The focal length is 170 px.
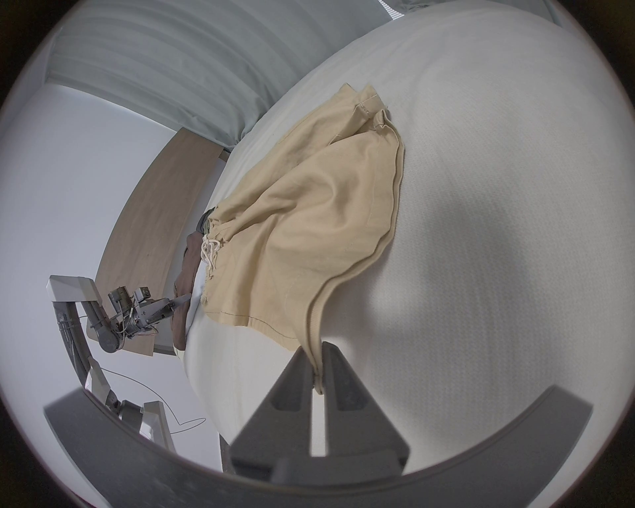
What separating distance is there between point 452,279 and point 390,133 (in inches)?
5.07

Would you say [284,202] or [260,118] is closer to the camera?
[284,202]

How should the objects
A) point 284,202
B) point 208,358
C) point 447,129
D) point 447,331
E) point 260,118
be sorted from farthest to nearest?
1. point 260,118
2. point 208,358
3. point 284,202
4. point 447,129
5. point 447,331

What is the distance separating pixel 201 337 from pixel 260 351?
284mm

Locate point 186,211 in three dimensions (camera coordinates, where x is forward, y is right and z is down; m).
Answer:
(0.886, -0.805, -0.264)

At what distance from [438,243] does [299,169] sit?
140 mm

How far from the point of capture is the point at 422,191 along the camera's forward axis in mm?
106

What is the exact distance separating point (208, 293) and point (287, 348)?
283 mm

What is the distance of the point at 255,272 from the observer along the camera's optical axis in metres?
0.211

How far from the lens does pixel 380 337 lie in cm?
9.9

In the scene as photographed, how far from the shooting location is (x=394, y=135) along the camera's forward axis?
4.81 inches

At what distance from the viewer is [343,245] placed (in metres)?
0.125

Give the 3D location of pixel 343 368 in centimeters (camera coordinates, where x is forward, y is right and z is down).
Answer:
(6.6, 1.2, 5.0)

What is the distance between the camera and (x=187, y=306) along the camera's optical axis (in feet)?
1.439

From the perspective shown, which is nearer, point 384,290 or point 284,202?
point 384,290

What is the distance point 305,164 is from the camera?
6.18 inches

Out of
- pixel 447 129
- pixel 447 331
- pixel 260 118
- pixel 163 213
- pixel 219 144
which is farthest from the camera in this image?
pixel 219 144

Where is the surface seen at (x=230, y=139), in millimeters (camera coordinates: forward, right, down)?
(1090, -676, -895)

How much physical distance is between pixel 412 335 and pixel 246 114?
4.679 feet

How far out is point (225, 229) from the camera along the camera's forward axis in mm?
345

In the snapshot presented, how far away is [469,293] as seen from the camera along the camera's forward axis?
0.236ft

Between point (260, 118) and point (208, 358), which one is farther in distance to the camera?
point (260, 118)

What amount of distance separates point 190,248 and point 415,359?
2.211ft
